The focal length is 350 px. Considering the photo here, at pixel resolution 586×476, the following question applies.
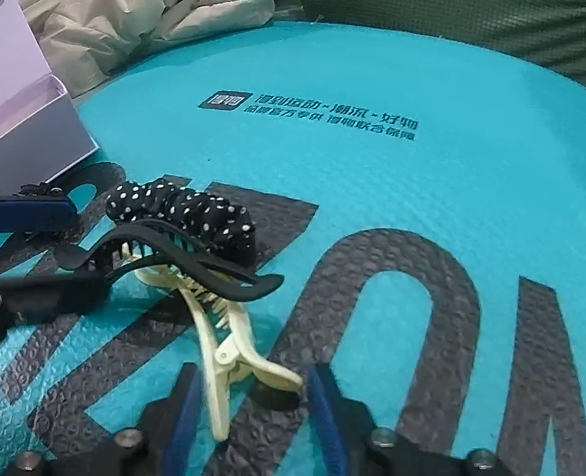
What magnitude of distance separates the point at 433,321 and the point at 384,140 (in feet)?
0.453

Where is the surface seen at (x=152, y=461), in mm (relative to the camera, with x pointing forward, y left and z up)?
(63, 32, -51)

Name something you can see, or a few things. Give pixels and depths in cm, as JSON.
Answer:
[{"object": "cream hair clip", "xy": [227, 343], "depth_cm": 11.7}, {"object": "teal mat", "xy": [454, 208], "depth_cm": 18.3}]

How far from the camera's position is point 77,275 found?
0.109 m

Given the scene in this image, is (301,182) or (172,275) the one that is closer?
(172,275)

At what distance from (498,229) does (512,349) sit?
0.072 meters

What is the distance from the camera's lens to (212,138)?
249 mm

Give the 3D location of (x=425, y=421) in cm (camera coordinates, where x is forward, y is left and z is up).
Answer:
(11.0, -5.2, -6.6)

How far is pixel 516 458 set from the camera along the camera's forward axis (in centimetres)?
9.3

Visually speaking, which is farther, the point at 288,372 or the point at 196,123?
the point at 196,123

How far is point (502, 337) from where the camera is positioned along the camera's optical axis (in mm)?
129

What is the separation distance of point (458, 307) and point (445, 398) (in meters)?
0.043

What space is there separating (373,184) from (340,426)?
148 mm

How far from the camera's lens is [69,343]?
14.1cm

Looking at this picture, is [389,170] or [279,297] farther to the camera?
[389,170]

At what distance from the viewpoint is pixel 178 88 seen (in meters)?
0.333

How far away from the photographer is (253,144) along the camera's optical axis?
237mm

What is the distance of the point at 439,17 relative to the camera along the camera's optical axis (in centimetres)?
41.8
